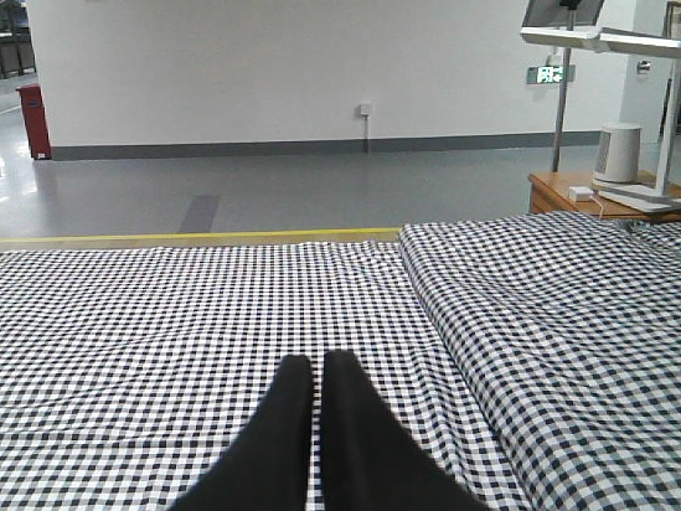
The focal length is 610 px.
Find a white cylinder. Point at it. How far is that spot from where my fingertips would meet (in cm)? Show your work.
Where the fingertips would meet: at (319, 395), depth ≈ 12.0 cm
White cylinder: at (619, 151), depth ≈ 188.7 cm
Forward = object depth - fingertip depth = 188.7 - 12.0 = 176.7 cm
Right of the fingertips ≈ 91.9 cm
Down from the fingertips ≈ -30.6 cm
Distance = √(forward² + right² + down²) = √(176.7² + 91.9² + (-30.6)²) = 201.5 cm
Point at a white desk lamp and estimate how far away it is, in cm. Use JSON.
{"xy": [603, 37], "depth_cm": 152.8}
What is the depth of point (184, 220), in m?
3.34
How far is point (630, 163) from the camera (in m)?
1.89
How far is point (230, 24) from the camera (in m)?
4.41
